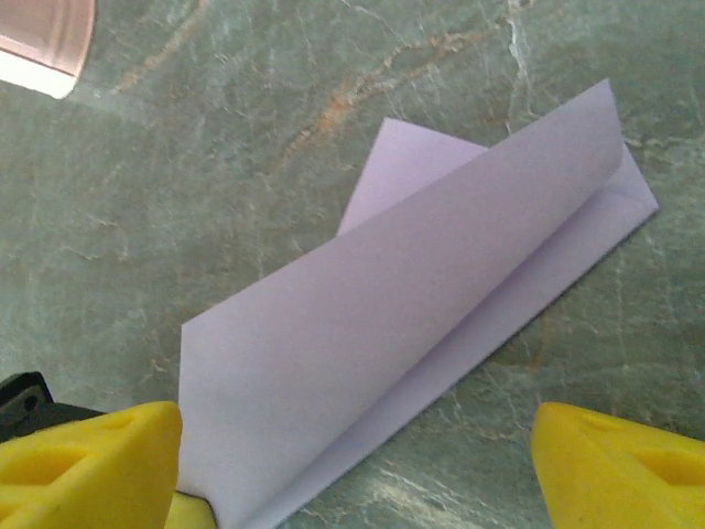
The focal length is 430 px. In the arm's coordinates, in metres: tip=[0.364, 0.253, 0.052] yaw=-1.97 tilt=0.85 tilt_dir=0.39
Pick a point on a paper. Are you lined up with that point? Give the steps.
Paper: pixel (461, 237)
Going straight down, the gripper lands at: (434, 397)
Offset right in the picture ~ 0.019 m
Offset up in the picture ~ 0.040 m
Picture right, in the arm's axes = (cos(yaw), sin(yaw)) = (cos(-1.97), sin(-1.97)) = (-0.389, -0.921)
Picture up, in the arm's axes = (-sin(yaw), cos(yaw)) = (0.921, -0.389)
Move = offset right * picture right + offset up * picture up = 0.019 * (-0.389, -0.921) + 0.040 * (0.921, -0.389) = (0.029, -0.033) m
Target = tip + move = (0.364, 0.253) + (0.029, -0.033) = (0.393, 0.220) m
Distance to move = sqrt(0.029**2 + (-0.033)**2) = 0.044 m
Lined up (within 0.02 m)? 0.044 >= 0.02, so no
